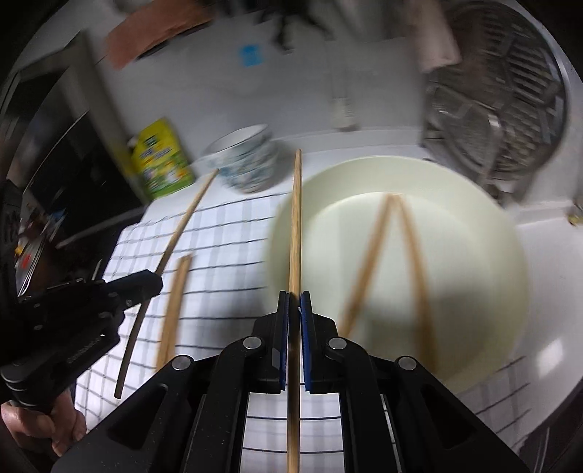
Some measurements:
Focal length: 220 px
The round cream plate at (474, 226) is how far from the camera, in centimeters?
22.7 centimeters
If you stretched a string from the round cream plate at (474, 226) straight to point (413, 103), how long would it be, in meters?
0.303 meters
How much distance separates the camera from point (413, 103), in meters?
0.349 meters
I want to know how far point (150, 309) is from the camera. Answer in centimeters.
28.2 centimeters
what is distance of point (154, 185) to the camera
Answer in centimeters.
45.3 centimeters
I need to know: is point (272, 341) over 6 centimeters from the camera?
Yep
